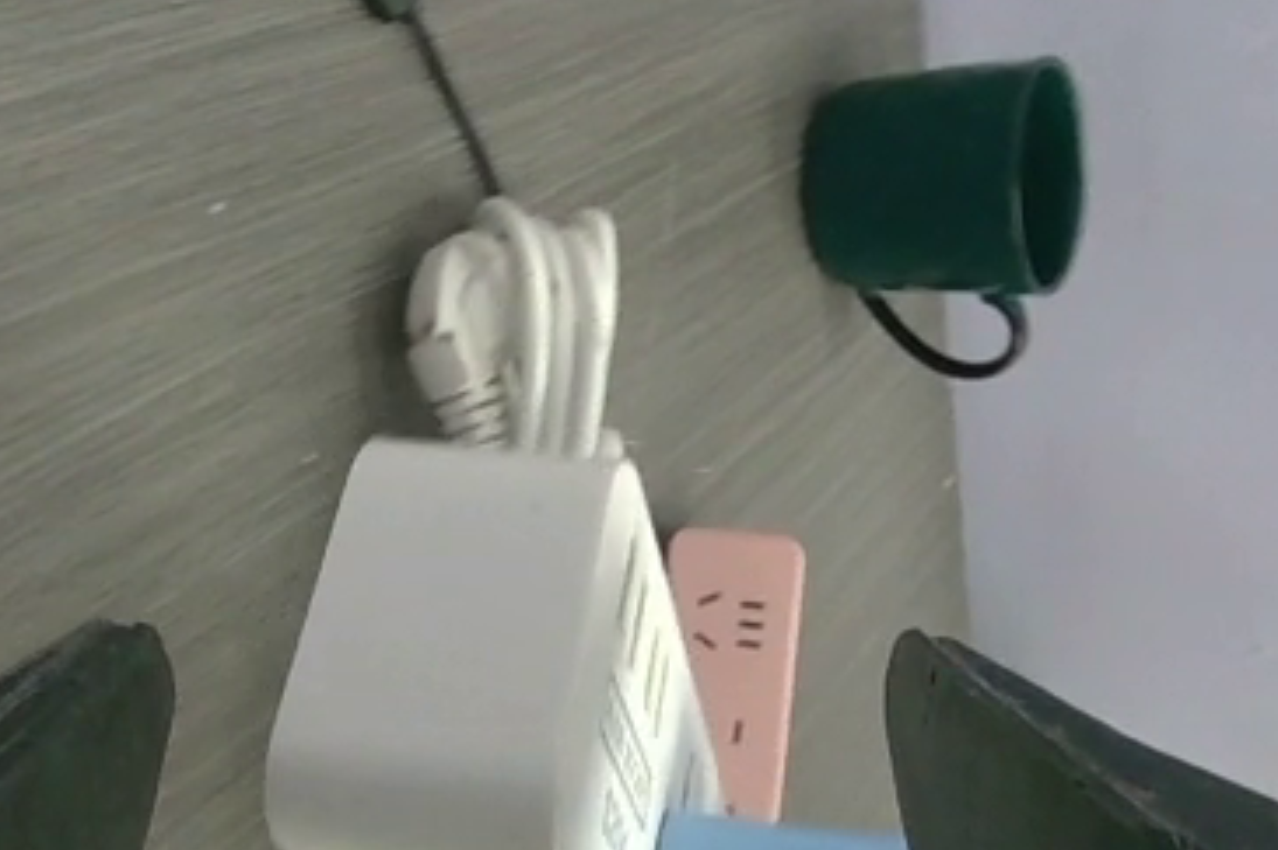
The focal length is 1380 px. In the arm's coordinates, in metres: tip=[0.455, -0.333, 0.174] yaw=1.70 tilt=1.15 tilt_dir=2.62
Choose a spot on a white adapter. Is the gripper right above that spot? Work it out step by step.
White adapter: at (491, 743)
Spot straight below the gripper: (522, 647)
Gap right in the picture ≈ -0.014 m
Gap up in the picture ≈ -0.006 m
Picture right, in the arm's axes = (cos(yaw), sin(yaw)) = (cos(1.70), sin(1.70)) = (-0.129, 0.992)
Picture up, in the arm's axes = (-sin(yaw), cos(yaw)) = (-0.992, -0.129)
Move = gap right · picture right + gap up · picture up = -0.014 · (-0.129, 0.992) + (-0.006) · (-0.992, -0.129) = (0.008, -0.013) m
New position = tip + move = (0.455, -0.333) + (0.008, -0.013) = (0.463, -0.346) m
Length of the move = √(0.008² + (-0.013)²) = 0.015 m
Lined up (within 0.02 m)? 0.015 < 0.02, so yes
